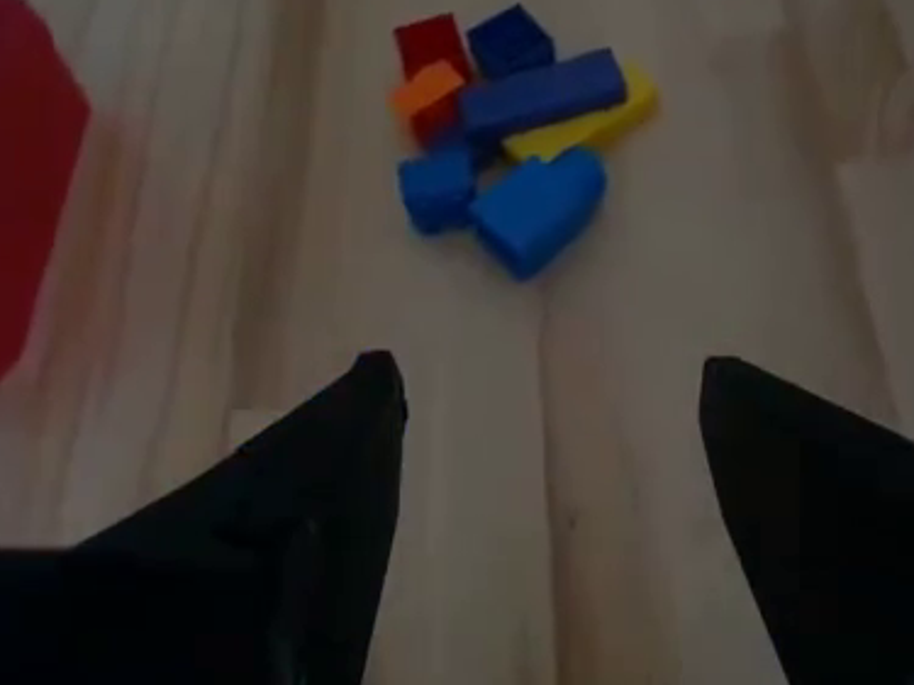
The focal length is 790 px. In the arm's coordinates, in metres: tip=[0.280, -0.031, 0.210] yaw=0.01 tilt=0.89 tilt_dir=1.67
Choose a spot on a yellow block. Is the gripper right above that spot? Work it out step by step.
Yellow block: at (593, 130)
Spot straight below the gripper: (583, 604)
Gap right in the image: about 0.016 m
Gap up in the image: about 0.202 m
Image right, in the arm's axes = (cos(yaw), sin(yaw)) = (cos(0.01), sin(0.01)) = (1.000, 0.010)
Image up, in the arm's axes = (-sin(yaw), cos(yaw)) = (-0.010, 1.000)
Move = gap right * image right + gap up * image up = 0.016 * (1.000, 0.010) + 0.202 * (-0.010, 1.000) = (0.014, 0.202) m
Goal = tip + move = (0.280, -0.031) + (0.014, 0.202) = (0.294, 0.171) m
Length of the move = sqrt(0.014^2 + 0.202^2) = 0.202 m
Lined up (within 0.02 m)? 0.202 >= 0.02, so no
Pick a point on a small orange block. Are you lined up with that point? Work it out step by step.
Small orange block: at (425, 103)
Spot straight below the gripper: (583, 604)
Gap right in the image: about -0.061 m
Gap up in the image: about 0.211 m
Image right, in the arm's axes = (cos(yaw), sin(yaw)) = (cos(0.01), sin(0.01)) = (1.000, 0.010)
Image up, in the arm's axes = (-sin(yaw), cos(yaw)) = (-0.010, 1.000)
Move = gap right * image right + gap up * image up = -0.061 * (1.000, 0.010) + 0.211 * (-0.010, 1.000) = (-0.063, 0.210) m
Goal = tip + move = (0.280, -0.031) + (-0.063, 0.210) = (0.217, 0.179) m
Length of the move = sqrt((-0.063)^2 + 0.210^2) = 0.219 m
Lined up (within 0.02 m)? 0.219 >= 0.02, so no
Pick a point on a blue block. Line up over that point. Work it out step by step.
Blue block: at (532, 213)
Spot straight below the gripper: (583, 604)
Gap right in the image: about -0.013 m
Gap up in the image: about 0.150 m
Image right, in the arm's axes = (cos(yaw), sin(yaw)) = (cos(0.01), sin(0.01)) = (1.000, 0.010)
Image up, in the arm's axes = (-sin(yaw), cos(yaw)) = (-0.010, 1.000)
Move = gap right * image right + gap up * image up = -0.013 * (1.000, 0.010) + 0.150 * (-0.010, 1.000) = (-0.014, 0.150) m
Goal = tip + move = (0.280, -0.031) + (-0.014, 0.150) = (0.266, 0.119) m
Length of the move = sqrt((-0.014)^2 + 0.150^2) = 0.151 m
Lined up to begin with (within 0.02 m)? 0.151 >= 0.02, so no
